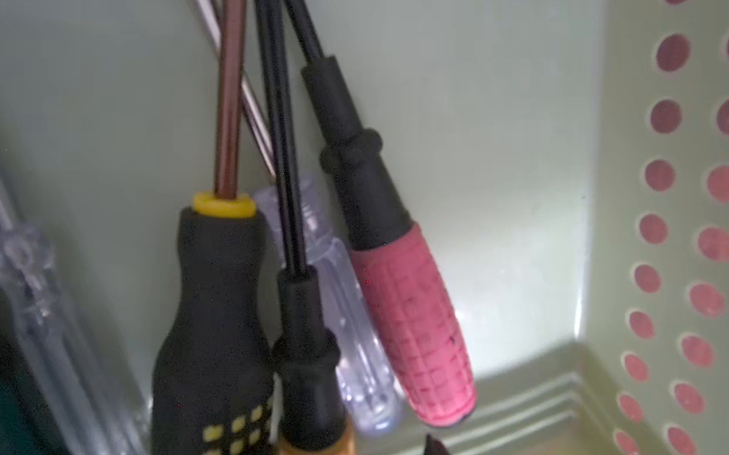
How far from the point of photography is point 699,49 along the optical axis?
0.304ft

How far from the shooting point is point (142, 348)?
0.10 meters

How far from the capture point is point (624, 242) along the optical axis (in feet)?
0.40

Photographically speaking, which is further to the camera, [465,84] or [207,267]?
[465,84]

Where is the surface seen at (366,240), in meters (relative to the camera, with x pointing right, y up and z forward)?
(0.000, -0.003, 0.100)

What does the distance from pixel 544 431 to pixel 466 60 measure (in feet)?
0.43

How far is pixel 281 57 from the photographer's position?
0.08 m

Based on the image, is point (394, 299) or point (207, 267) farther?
point (394, 299)

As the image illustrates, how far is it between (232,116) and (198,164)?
0.02 meters

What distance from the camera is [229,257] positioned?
0.08 meters

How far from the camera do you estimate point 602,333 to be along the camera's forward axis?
0.14 metres

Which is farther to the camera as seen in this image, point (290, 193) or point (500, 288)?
point (500, 288)

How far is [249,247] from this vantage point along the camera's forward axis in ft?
0.28

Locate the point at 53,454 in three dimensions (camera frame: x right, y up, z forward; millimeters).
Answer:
(-73, -50, 91)

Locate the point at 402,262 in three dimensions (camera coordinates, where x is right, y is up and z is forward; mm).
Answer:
(9, -8, 100)

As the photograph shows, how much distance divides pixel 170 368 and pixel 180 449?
16mm

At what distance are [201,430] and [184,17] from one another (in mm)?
83

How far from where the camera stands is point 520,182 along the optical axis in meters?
0.12

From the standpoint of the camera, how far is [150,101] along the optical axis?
3.45 inches

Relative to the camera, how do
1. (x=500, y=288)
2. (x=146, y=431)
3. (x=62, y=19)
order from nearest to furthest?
1. (x=62, y=19)
2. (x=146, y=431)
3. (x=500, y=288)

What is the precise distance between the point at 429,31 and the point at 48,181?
3.78 inches

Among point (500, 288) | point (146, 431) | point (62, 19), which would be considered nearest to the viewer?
point (62, 19)

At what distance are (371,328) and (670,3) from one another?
0.353 feet
